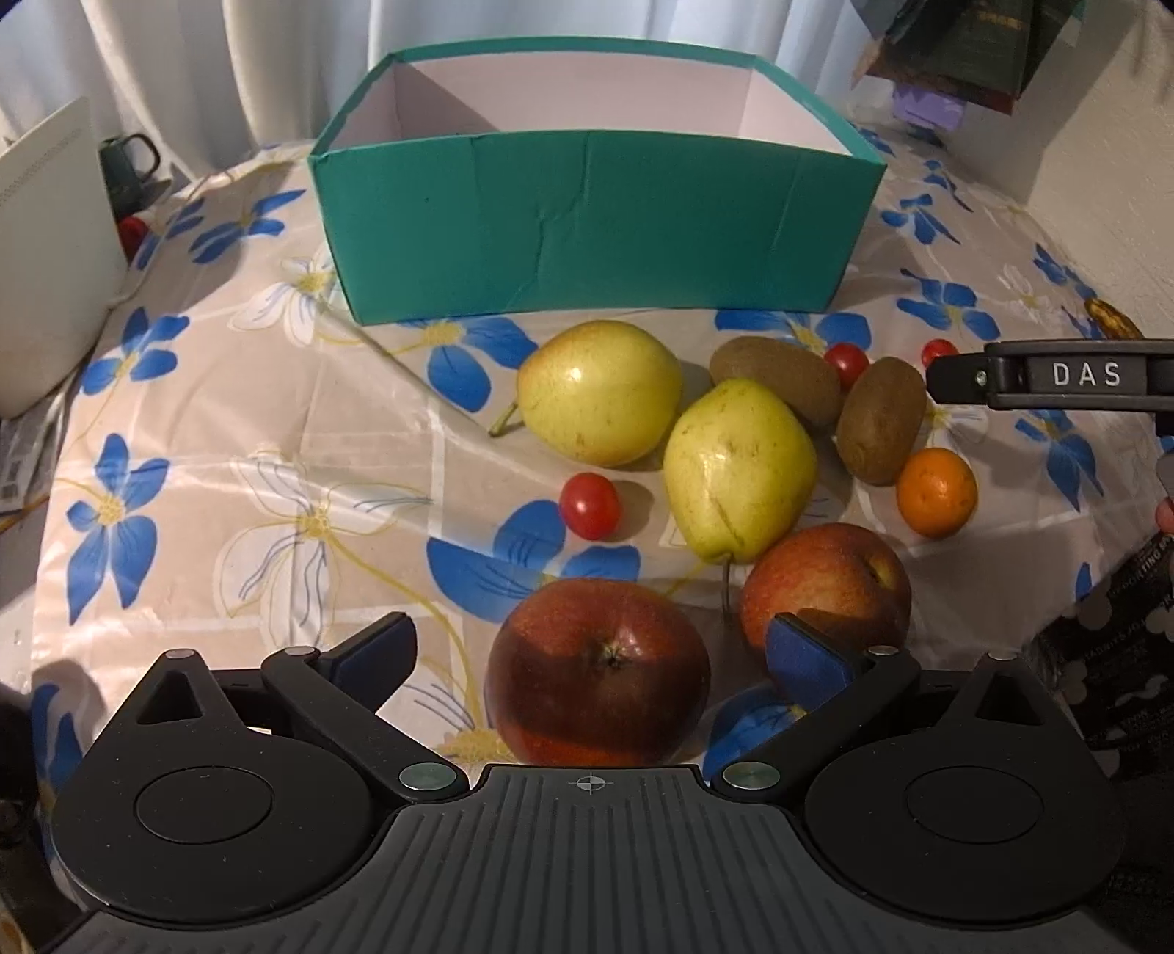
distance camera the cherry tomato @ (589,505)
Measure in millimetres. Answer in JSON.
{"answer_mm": 212}
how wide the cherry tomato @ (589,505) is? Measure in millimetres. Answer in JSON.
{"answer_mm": 26}
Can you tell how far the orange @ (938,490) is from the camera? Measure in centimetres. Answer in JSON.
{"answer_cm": 21.2}
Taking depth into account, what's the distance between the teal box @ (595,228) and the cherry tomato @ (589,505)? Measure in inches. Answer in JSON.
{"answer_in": 5.5}
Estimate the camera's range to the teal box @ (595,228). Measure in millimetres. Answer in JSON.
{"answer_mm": 251}
